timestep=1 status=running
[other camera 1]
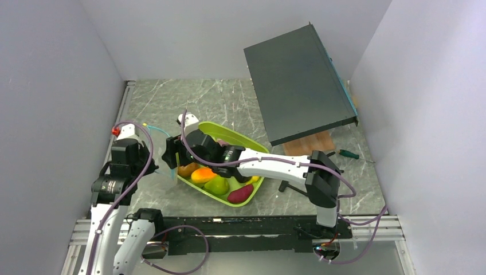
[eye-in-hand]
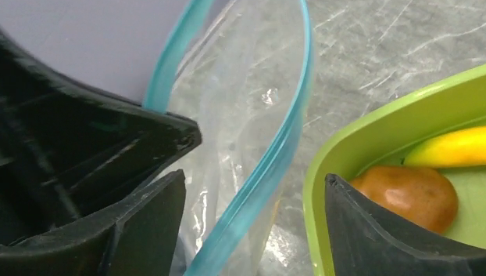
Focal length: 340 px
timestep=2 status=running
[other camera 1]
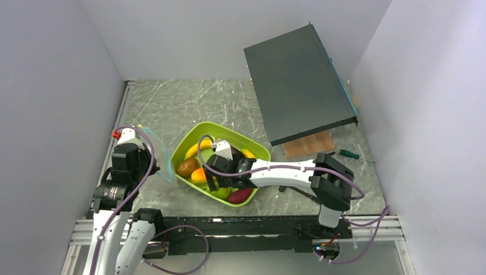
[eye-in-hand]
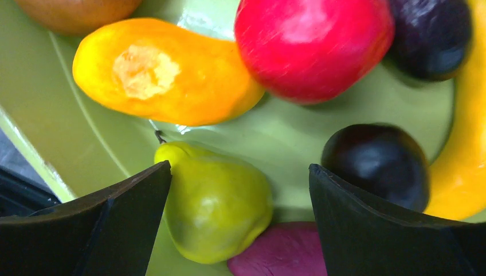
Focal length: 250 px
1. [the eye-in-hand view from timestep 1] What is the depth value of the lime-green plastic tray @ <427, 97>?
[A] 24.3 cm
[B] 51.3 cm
A
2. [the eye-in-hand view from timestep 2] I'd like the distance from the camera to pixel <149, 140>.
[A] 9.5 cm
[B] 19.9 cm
B
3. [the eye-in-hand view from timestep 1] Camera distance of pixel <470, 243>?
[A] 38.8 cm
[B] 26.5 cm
B
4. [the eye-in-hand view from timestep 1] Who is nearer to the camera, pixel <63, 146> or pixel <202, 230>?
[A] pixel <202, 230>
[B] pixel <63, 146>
B
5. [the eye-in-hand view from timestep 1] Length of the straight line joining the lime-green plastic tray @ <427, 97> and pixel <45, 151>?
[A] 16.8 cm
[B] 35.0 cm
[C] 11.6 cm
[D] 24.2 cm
D
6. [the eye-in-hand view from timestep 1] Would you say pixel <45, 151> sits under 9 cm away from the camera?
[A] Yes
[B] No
B
